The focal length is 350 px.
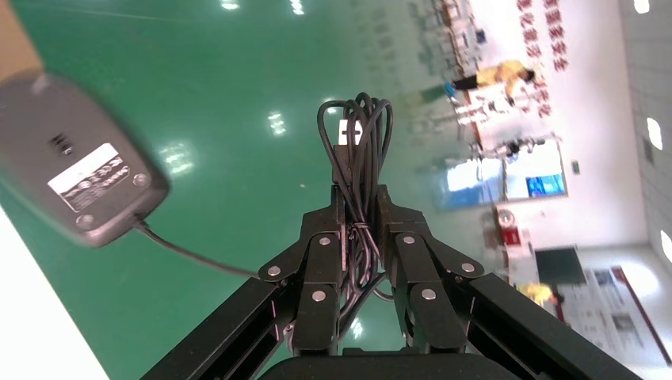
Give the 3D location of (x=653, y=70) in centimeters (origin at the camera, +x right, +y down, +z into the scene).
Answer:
(396.0, -155.7, 430.7)

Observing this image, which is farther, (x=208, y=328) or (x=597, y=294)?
(x=597, y=294)

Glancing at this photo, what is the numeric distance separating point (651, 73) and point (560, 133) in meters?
1.32

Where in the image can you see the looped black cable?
(361, 135)

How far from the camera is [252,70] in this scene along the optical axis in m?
0.83

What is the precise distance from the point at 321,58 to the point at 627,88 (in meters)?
5.82

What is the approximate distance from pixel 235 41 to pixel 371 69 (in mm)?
933

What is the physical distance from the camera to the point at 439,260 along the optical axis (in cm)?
10.5

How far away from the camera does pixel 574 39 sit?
16.316ft

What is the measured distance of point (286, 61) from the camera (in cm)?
97.5

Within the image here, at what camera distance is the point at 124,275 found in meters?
0.49

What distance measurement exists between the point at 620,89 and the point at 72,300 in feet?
21.69

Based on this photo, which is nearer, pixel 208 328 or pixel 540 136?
pixel 208 328

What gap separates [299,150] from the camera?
950 millimetres

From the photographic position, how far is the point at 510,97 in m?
5.14

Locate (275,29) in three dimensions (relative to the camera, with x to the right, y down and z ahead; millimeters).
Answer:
(-174, -457, 957)

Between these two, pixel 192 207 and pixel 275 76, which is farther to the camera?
pixel 275 76

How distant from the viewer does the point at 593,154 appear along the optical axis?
17.677 ft
